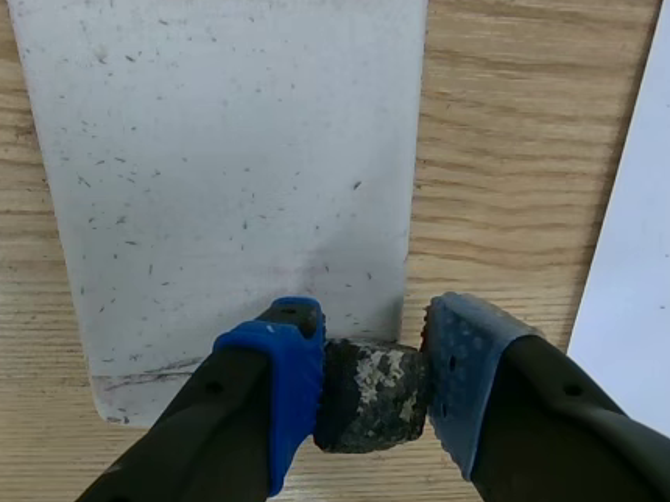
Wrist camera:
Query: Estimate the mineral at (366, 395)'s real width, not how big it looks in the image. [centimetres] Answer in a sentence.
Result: The estimated width of the mineral at (366, 395) is 2.2 centimetres.
